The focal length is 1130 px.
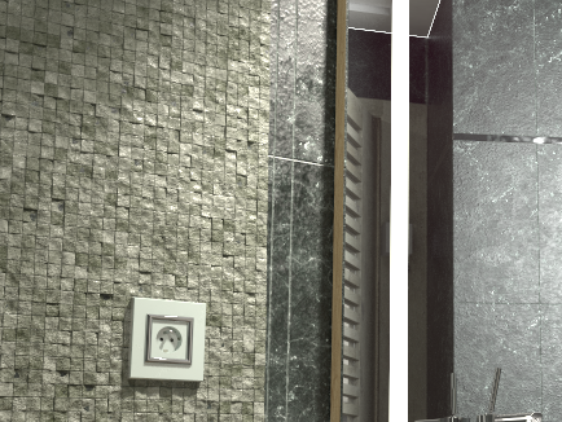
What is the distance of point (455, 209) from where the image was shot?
2.13m

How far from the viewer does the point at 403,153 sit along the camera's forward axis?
2.10 metres

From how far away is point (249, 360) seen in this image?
75.9 inches

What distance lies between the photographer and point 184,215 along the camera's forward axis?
1929mm

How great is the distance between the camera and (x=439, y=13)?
7.23 ft

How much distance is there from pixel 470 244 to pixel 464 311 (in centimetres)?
13

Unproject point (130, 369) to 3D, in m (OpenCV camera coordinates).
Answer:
(-0.23, 0.25, 1.82)

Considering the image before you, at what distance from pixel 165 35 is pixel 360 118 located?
37cm

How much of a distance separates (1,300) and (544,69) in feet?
3.86

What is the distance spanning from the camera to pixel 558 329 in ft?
7.19

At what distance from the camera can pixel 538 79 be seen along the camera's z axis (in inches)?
90.2

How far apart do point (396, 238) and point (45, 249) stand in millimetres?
616

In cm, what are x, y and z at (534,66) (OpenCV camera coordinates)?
(52, -30, 229)

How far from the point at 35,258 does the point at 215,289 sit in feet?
0.97

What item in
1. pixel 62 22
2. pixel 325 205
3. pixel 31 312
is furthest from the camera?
pixel 325 205

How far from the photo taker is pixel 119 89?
192 cm

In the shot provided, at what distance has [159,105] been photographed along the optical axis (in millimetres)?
1947

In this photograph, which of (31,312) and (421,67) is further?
(421,67)

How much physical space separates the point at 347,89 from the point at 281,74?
121 mm

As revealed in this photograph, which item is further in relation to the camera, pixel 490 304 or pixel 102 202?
pixel 490 304

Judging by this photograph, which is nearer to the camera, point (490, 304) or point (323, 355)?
point (323, 355)

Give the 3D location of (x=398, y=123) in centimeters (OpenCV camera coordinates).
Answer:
(22, -16, 211)

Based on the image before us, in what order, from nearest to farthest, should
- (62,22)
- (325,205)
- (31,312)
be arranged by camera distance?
(31,312) < (62,22) < (325,205)
